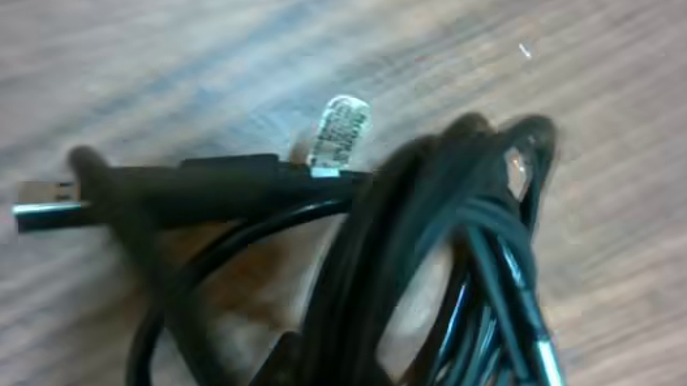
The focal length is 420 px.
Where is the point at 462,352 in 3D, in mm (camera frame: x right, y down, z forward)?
(38, 51, 134)

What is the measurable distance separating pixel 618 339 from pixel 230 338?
13.8 cm

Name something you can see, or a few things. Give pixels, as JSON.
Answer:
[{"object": "small clear tag", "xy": [338, 132]}, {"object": "cables", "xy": [383, 274]}, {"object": "silvery plug", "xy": [46, 214]}]

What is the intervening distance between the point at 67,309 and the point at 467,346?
12.0 cm

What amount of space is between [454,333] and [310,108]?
0.276 feet

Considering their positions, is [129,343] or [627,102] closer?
[129,343]

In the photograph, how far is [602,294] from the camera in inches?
6.02

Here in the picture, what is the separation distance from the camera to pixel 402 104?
0.454 feet

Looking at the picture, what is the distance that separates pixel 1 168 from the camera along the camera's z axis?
0.371 feet

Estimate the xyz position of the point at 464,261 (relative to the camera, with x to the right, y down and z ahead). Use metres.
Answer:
(0.038, 0.022, 0.135)

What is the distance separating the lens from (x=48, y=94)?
0.116 meters

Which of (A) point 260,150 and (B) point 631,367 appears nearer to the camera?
(A) point 260,150

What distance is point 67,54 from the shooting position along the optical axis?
0.386ft

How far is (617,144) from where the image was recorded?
15.6 centimetres

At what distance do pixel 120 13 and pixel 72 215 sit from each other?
59 mm

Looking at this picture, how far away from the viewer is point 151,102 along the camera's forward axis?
122mm

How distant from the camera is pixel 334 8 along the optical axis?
5.30 inches
